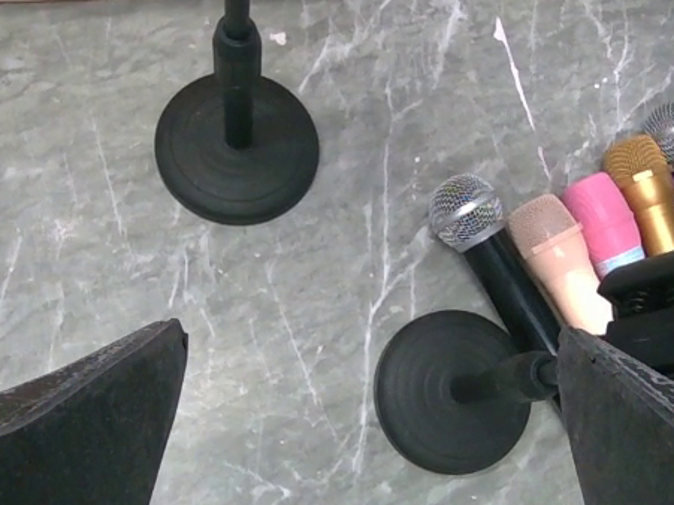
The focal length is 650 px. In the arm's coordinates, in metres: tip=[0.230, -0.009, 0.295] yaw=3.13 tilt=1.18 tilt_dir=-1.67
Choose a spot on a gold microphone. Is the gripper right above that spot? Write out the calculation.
Gold microphone: pixel (637, 166)
Where the gripper would land: (293, 410)
Gap right in the picture: about 0.236 m
Gap up in the picture: about 0.176 m
Picture right, in the arm's axes = (cos(yaw), sin(yaw)) = (cos(3.13), sin(3.13)) = (-1.000, 0.012)
Picture up, in the arm's axes = (-sin(yaw), cos(yaw)) = (-0.012, -1.000)
Move = gap right * picture right + gap up * picture up = 0.236 * (-1.000, 0.012) + 0.176 * (-0.012, -1.000) = (-0.238, -0.173) m
New position = tip + move = (0.230, -0.009) + (-0.238, -0.173) = (-0.008, -0.182) m
Distance to move = sqrt((-0.238)^2 + (-0.173)^2) = 0.294 m
Lined up (within 0.02 m)? 0.294 >= 0.02, so no
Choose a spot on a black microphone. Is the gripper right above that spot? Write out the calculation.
Black microphone: pixel (465, 206)
Where the gripper would land: (293, 410)
Gap right in the picture: about 0.102 m
Gap up in the picture: about 0.130 m
Picture right, in the arm's axes = (cos(yaw), sin(yaw)) = (cos(3.13), sin(3.13)) = (-1.000, 0.012)
Picture up, in the arm's axes = (-sin(yaw), cos(yaw)) = (-0.012, -1.000)
Move = gap right * picture right + gap up * picture up = 0.102 * (-1.000, 0.012) + 0.130 * (-0.012, -1.000) = (-0.104, -0.129) m
New position = tip + move = (0.230, -0.009) + (-0.104, -0.129) = (0.126, -0.138) m
Distance to move = sqrt((-0.104)^2 + (-0.129)^2) = 0.166 m
Lined up (within 0.02 m)? 0.166 >= 0.02, so no
